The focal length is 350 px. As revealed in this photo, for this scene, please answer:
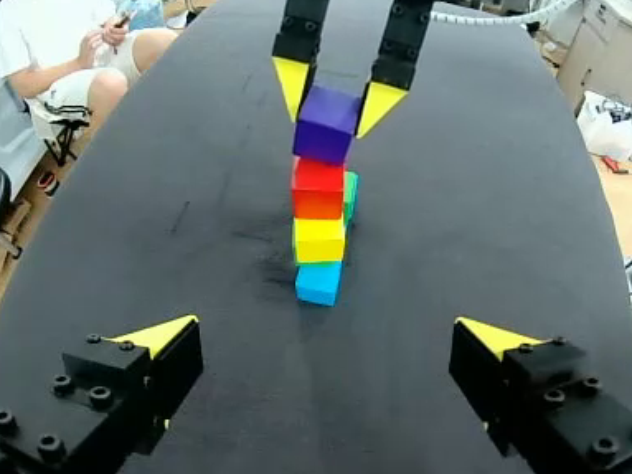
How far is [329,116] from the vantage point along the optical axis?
178 mm

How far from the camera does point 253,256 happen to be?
0.305m

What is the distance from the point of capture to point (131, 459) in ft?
0.682

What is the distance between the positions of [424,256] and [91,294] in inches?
12.36

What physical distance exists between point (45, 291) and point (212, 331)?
19.2 cm

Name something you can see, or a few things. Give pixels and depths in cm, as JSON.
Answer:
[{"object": "bench", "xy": [146, 207], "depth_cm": 32.8}, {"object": "red cube", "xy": [319, 190], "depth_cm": 19.8}, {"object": "purple cube", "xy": [325, 123], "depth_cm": 17.7}]

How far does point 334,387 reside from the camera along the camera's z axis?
9.80 inches

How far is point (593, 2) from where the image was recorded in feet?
3.783

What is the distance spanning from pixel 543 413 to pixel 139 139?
445 millimetres

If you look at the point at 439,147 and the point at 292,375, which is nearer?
the point at 292,375

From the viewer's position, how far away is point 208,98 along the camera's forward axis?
415 millimetres

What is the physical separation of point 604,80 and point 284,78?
6.904 ft

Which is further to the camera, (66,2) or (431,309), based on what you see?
(66,2)

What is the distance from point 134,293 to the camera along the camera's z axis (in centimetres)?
28.2

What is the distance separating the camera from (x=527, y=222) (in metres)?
0.324

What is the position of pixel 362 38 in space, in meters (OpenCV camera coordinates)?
(0.075, -0.322, 0.499)

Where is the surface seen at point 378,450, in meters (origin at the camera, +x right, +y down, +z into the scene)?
(0.045, 0.161, 0.223)

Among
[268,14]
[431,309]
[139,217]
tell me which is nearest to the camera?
[431,309]
